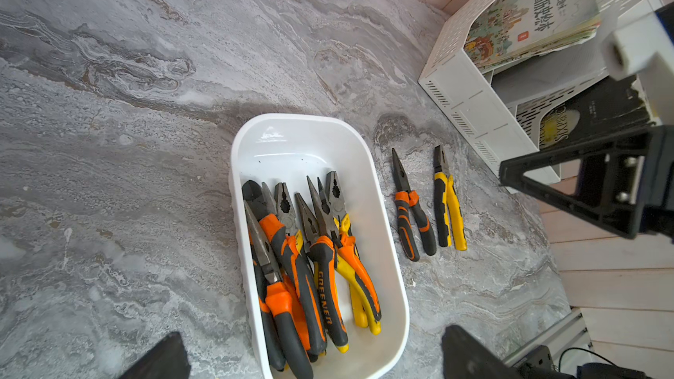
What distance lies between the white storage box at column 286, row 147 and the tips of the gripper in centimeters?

23.7 cm

